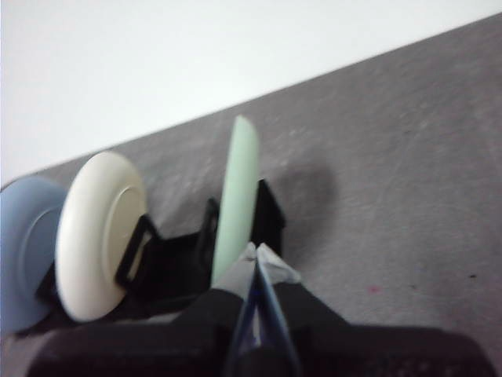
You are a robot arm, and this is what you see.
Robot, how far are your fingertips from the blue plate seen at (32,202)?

About 40.7 centimeters.

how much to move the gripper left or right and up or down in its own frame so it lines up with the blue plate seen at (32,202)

Left 27.4 centimeters / down 10.2 centimeters.

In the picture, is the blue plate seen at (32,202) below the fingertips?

No.

